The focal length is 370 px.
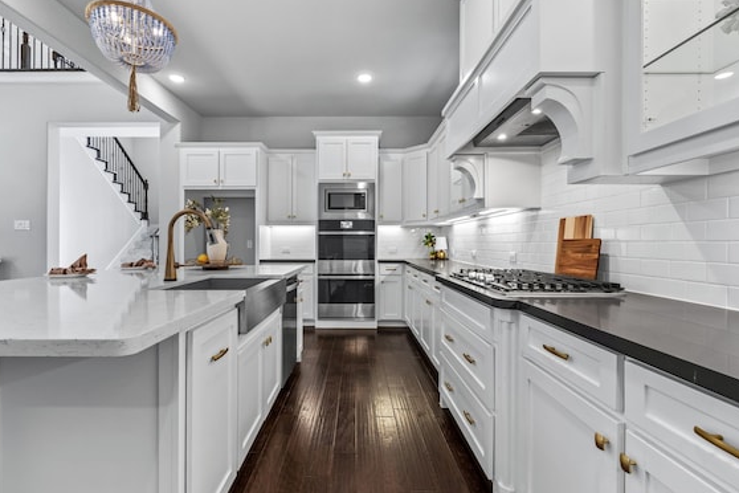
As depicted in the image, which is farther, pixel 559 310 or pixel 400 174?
pixel 400 174

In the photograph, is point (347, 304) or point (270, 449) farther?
point (347, 304)

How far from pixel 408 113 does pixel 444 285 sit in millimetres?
3889

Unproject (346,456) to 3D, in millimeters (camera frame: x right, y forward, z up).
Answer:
(-134, 2077, -1177)

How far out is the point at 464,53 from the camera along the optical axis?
103 inches

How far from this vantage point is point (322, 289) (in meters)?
5.08

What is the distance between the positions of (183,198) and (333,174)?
7.06 feet

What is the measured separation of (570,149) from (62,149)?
726 cm

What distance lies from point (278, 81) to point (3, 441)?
433cm

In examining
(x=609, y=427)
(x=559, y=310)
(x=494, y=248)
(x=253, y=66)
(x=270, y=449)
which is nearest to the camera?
(x=609, y=427)

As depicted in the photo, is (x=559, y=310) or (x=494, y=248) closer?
(x=559, y=310)

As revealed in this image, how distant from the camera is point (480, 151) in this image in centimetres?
268

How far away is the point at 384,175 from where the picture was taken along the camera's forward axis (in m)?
5.39

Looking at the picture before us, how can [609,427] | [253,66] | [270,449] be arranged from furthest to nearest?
[253,66]
[270,449]
[609,427]

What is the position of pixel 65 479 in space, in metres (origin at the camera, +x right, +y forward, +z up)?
(-0.95, 1.12, -0.73)

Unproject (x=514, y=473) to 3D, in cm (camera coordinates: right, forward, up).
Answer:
(62, 162, -97)

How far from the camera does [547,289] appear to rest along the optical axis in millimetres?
1687

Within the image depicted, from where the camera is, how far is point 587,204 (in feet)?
6.90

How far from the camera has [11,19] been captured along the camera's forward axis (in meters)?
2.73

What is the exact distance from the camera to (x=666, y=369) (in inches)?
31.6

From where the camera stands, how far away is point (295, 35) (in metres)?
3.51

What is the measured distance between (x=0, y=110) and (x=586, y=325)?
24.0 feet

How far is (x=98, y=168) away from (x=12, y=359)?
7.26m
